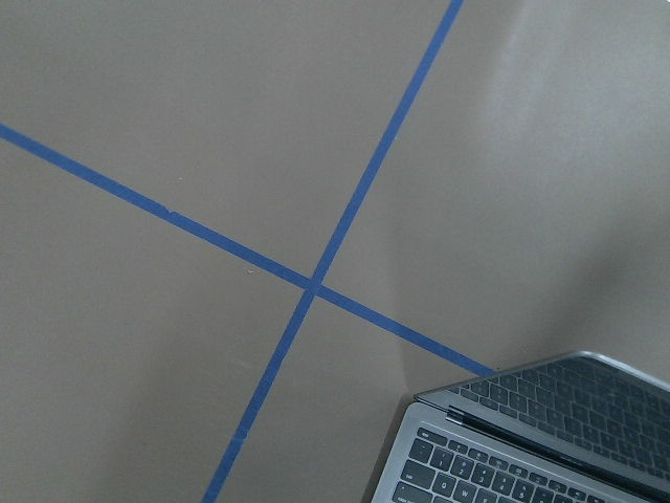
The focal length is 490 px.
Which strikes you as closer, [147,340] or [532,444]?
[147,340]

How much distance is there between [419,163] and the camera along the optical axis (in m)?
0.426

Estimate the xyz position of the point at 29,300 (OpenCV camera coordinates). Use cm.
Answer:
(-24.1, 3.7, 38.2)

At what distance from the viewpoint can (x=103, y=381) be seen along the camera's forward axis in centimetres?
38.4

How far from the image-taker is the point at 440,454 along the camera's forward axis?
403mm

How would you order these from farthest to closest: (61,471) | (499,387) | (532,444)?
(532,444) > (61,471) > (499,387)

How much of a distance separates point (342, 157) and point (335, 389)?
19.6 centimetres

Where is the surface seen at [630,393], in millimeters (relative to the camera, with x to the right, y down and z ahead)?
(148, 70, 242)

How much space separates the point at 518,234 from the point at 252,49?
282 mm

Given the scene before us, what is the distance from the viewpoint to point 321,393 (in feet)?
1.323

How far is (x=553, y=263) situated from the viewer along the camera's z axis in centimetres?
43.4

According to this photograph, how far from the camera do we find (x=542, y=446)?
417 millimetres

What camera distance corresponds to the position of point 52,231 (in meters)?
0.388

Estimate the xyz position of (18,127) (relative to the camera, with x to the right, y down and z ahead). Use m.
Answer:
(-0.255, -0.102, 0.390)

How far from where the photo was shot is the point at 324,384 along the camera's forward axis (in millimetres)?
404

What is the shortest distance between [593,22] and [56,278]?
525 mm

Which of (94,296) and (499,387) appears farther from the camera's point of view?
(94,296)

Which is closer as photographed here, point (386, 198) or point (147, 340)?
point (147, 340)

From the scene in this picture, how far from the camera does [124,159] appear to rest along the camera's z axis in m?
0.398

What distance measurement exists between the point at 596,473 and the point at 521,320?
0.147 metres

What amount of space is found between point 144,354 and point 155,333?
0.018 m

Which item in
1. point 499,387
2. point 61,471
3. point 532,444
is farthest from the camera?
point 532,444

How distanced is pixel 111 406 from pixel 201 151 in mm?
217
